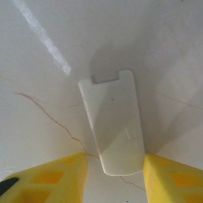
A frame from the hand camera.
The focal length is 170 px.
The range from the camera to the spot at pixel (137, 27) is 6 centimetres.
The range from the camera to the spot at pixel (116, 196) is 11 centimetres.
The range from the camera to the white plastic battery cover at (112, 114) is 8 centimetres.
